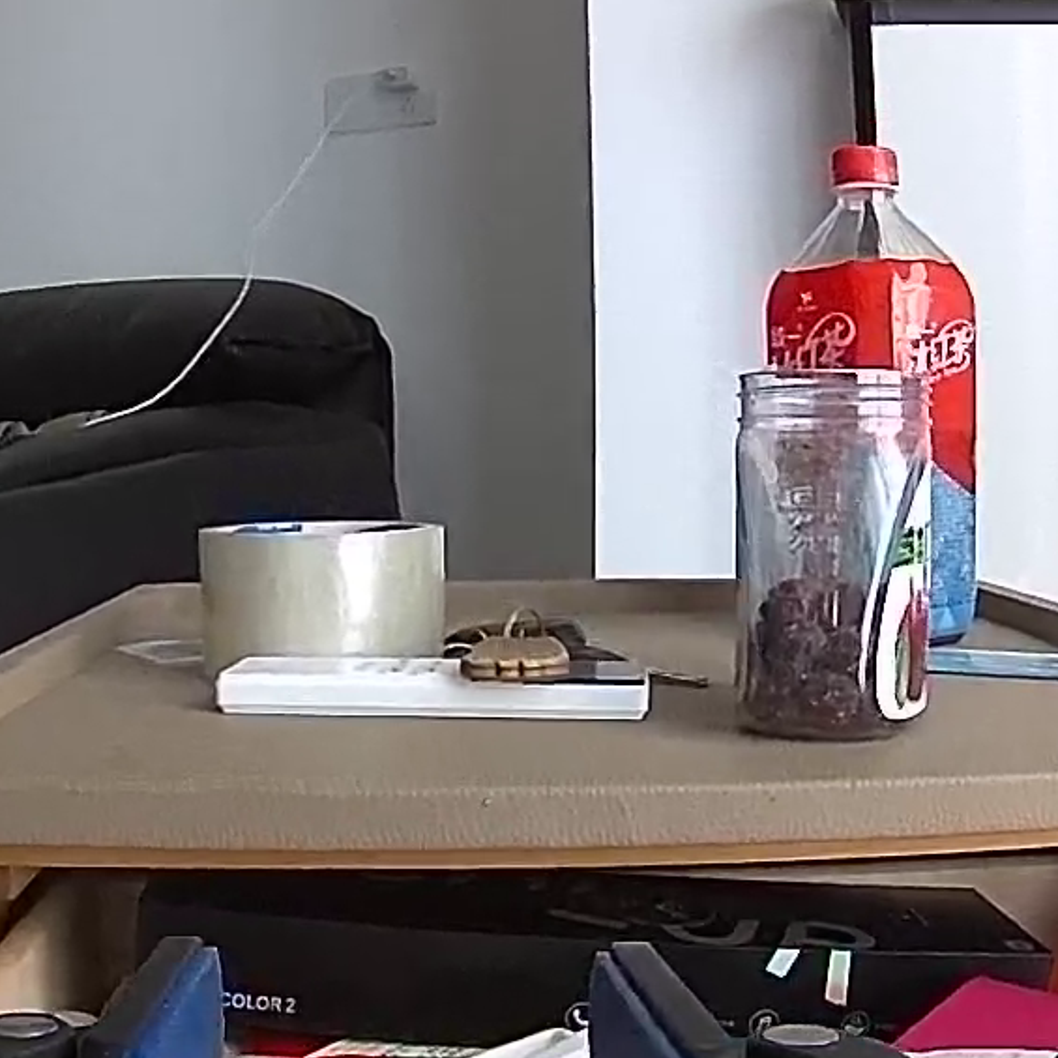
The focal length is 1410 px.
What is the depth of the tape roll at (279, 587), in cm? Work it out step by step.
True size ≈ 8.6 cm
Edges: (205, 601), (442, 588)
Size in pixels = √((442 - 205)² + (601 - 588)²) = 237 px
Depth = focal length · true size / size in pixels = 1410 · 8.6 / 237 = 51.2 cm
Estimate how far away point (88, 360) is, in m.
1.722
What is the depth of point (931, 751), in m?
0.377
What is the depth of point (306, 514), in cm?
150.5
